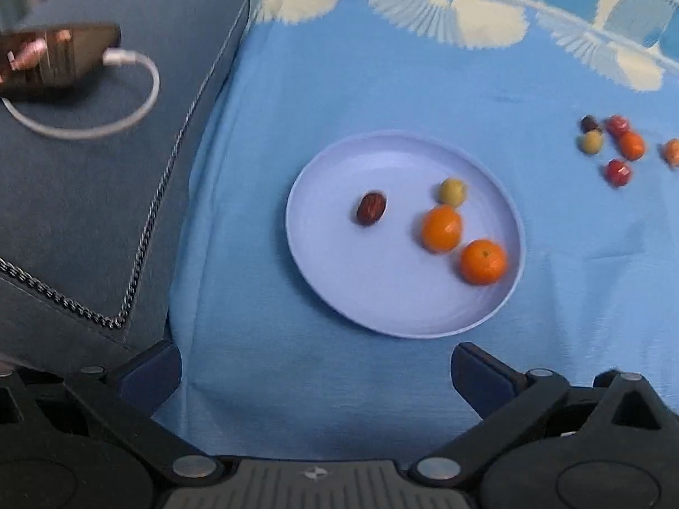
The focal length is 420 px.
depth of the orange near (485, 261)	30.9 cm
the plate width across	20.1 cm
